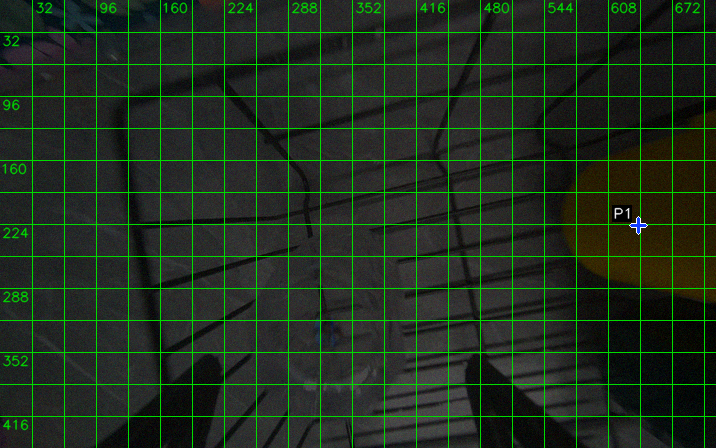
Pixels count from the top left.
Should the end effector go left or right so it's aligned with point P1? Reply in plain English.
Right, I think.

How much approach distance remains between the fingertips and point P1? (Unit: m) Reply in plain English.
Point P1 is 0.045 m ahead.

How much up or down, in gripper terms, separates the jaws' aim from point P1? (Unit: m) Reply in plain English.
Go 0.034 m up.

